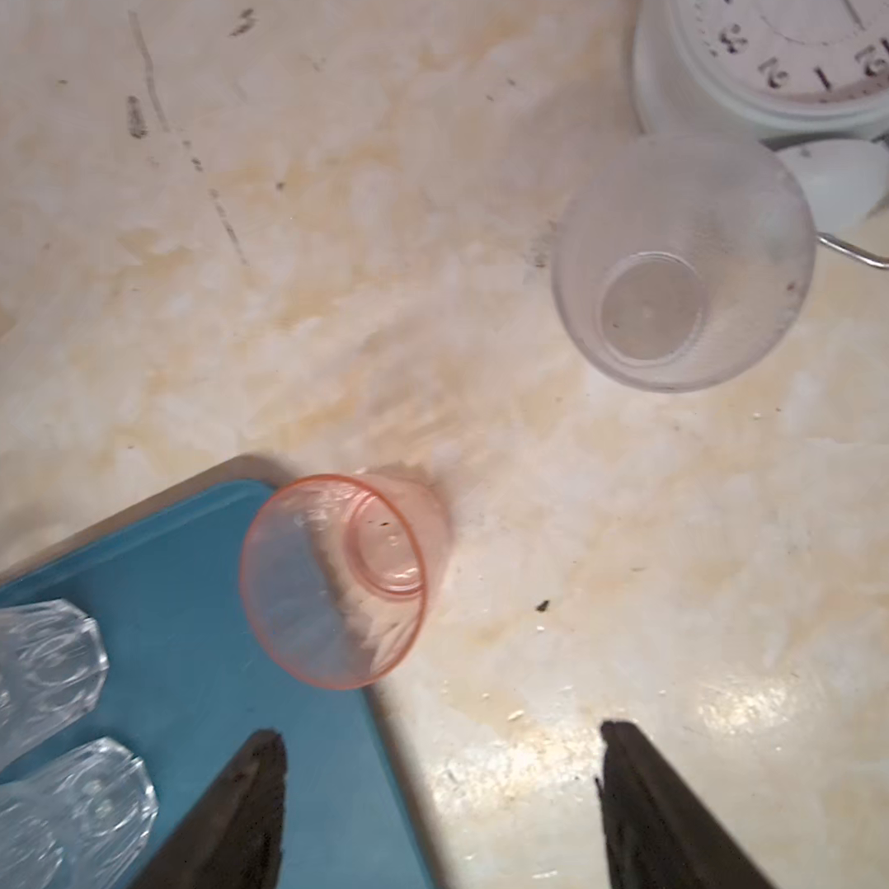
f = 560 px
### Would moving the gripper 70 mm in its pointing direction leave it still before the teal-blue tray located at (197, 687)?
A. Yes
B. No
A

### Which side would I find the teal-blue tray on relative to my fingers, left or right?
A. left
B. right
A

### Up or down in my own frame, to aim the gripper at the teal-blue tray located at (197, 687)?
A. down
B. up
A

